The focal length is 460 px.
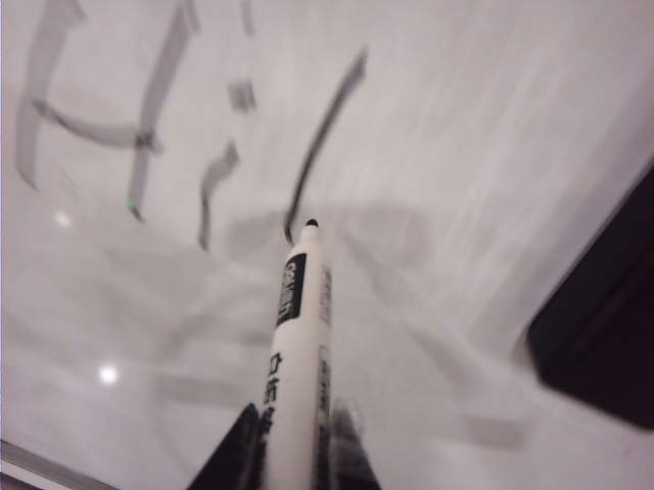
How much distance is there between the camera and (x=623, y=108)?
147 millimetres

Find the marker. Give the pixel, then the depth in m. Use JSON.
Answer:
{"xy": [297, 338], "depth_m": 0.112}

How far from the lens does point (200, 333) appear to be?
8.95 inches

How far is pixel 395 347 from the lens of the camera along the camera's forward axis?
0.207 metres

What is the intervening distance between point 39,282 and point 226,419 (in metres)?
0.118

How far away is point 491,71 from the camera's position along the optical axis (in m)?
0.150

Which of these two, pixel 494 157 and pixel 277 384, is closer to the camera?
pixel 277 384

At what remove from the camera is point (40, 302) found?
0.789 ft

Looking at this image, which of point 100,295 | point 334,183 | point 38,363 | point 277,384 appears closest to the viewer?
point 277,384

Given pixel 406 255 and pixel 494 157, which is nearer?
pixel 494 157

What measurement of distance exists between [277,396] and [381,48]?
0.114m

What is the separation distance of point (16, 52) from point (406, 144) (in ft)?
0.503

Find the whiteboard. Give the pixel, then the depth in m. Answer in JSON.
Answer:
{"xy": [460, 153], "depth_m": 0.163}

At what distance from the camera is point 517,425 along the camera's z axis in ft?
0.693

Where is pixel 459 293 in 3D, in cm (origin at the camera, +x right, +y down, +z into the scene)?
(5.1, 2.0, 18.8)

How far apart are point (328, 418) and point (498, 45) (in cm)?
12.2

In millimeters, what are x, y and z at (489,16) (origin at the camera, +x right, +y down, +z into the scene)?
(48, -69, 143)

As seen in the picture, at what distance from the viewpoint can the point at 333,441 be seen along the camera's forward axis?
0.085 meters

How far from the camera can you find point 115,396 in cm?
26.3
